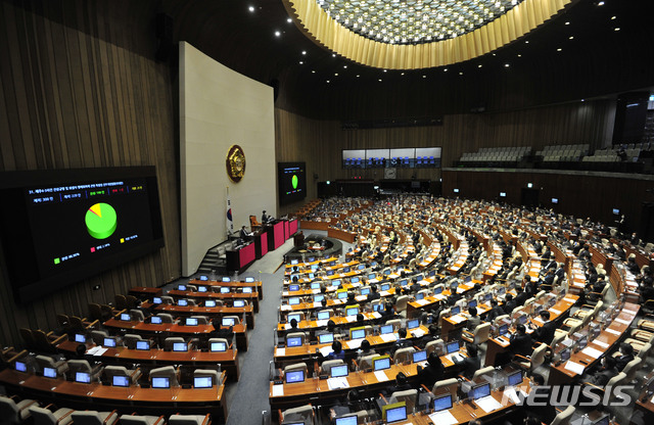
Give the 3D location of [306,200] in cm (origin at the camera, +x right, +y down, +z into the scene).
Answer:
(-214, -120, 3244)

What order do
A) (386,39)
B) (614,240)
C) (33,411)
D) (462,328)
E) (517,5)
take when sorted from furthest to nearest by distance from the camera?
(386,39) → (517,5) → (614,240) → (462,328) → (33,411)

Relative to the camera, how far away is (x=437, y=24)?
2244 cm

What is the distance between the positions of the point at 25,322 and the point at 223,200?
10158mm

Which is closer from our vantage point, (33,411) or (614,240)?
(33,411)

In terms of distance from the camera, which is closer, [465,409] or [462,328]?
[465,409]

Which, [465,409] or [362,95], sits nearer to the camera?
[465,409]

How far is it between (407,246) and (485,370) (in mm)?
10991

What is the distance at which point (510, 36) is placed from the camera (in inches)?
774

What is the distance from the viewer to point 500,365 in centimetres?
732

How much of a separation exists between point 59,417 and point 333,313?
607cm

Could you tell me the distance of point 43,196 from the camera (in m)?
9.04

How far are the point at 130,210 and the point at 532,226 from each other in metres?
20.6

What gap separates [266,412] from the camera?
20.7ft

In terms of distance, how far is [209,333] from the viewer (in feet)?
27.1

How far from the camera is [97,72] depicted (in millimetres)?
10859

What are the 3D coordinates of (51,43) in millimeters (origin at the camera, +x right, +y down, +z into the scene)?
(-8249, -5066, 9500)

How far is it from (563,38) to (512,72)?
29.4ft

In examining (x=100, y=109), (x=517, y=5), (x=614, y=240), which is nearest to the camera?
(x=100, y=109)

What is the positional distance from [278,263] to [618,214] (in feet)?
61.9

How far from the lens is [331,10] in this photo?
20.1 meters

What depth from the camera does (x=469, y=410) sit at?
5355 mm

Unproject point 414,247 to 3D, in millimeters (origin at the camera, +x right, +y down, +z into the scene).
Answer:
(4683, 1890, 17000)
